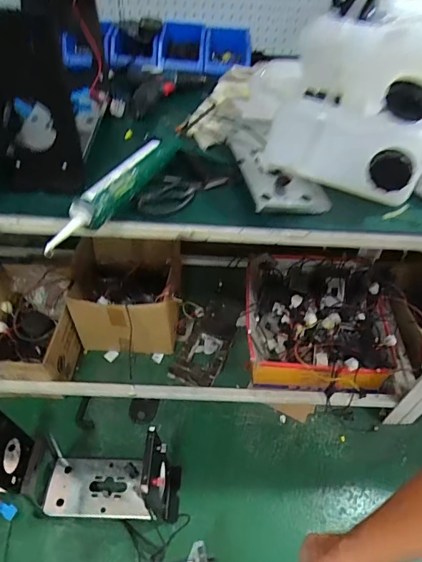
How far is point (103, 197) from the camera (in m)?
0.61
